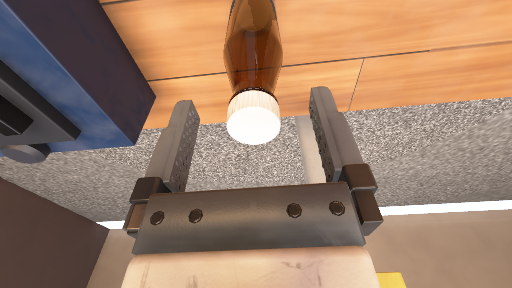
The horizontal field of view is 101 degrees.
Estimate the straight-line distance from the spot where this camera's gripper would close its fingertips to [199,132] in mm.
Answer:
1497

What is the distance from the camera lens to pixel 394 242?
2751 millimetres

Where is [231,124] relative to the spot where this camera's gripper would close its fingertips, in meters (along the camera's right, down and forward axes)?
(-0.012, 0.012, 0.000)

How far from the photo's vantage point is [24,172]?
6.460 ft

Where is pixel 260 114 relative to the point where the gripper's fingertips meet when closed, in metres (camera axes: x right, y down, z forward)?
(0.005, 0.007, -0.006)

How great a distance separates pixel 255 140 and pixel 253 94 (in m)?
0.031

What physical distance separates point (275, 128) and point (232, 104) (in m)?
0.030

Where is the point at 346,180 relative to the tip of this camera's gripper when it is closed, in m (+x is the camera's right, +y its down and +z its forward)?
(0.037, 0.038, -0.048)

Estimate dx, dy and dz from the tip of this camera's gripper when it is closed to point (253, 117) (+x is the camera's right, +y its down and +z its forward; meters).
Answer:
(0.001, 0.009, -0.004)

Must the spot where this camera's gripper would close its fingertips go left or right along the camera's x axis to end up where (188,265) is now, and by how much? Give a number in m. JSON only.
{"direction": "left", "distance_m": 0.016}

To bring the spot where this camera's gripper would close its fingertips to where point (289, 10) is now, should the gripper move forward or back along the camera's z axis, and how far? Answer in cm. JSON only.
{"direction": "forward", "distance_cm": 11.3}

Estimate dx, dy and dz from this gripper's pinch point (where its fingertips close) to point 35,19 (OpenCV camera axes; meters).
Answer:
(-0.170, -0.073, 0.037)

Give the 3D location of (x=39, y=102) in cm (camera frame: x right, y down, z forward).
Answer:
(-21.0, -4.0, 20.4)

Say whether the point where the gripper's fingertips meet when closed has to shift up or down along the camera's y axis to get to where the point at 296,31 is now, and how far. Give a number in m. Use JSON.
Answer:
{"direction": "up", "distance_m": 0.114}

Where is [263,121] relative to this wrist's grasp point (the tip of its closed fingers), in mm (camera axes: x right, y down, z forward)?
(7, 11, -2)

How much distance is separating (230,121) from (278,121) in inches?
1.14

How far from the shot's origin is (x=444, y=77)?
1.027 ft

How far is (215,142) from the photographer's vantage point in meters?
1.658

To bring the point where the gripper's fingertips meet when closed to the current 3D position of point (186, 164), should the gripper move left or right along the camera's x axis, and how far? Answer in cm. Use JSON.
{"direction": "left", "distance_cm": 3.4}

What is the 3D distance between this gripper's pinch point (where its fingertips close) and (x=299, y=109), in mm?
246
